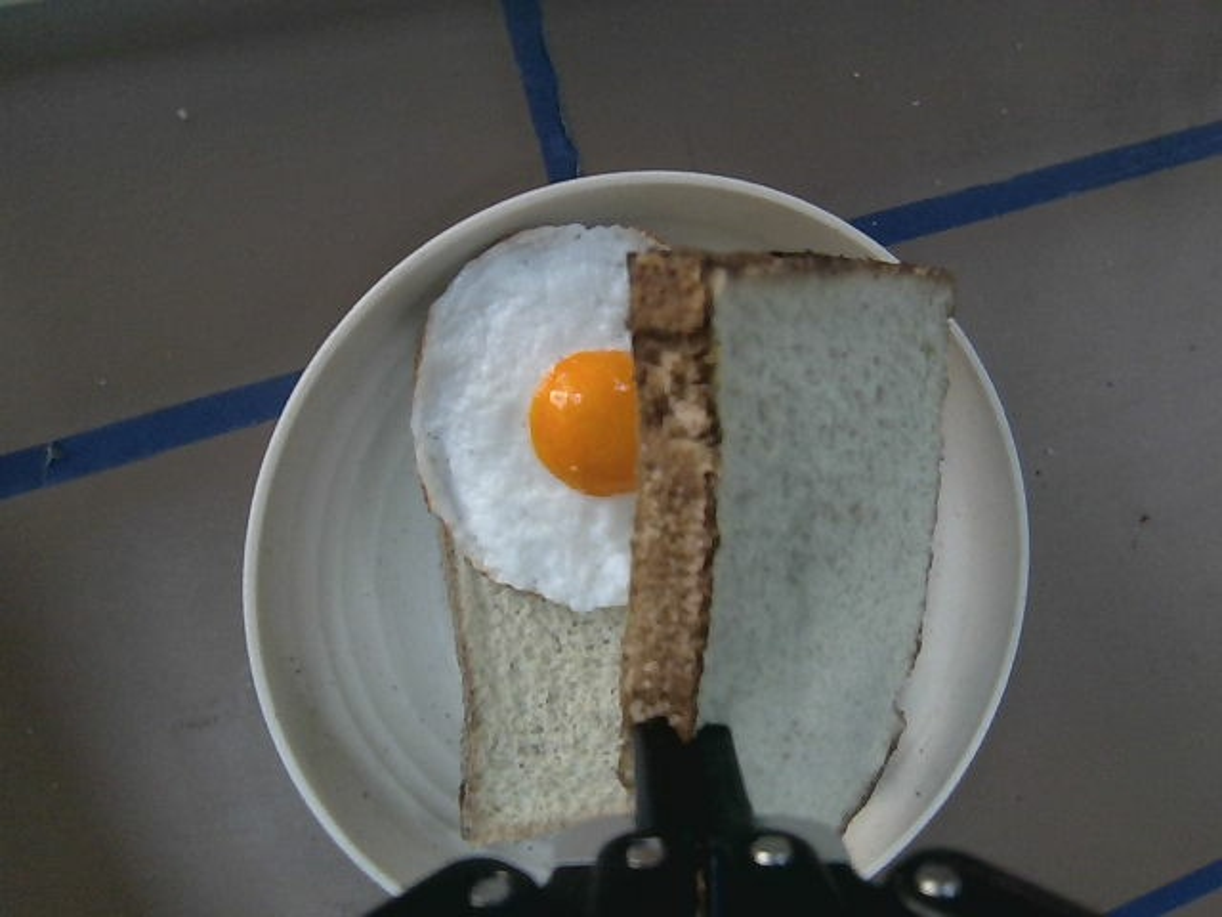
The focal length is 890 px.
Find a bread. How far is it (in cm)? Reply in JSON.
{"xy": [791, 371], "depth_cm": 14.8}
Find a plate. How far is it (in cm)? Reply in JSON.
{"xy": [350, 640], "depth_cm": 21.5}
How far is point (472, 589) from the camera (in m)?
0.215
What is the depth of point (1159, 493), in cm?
27.8
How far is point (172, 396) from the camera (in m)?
0.215
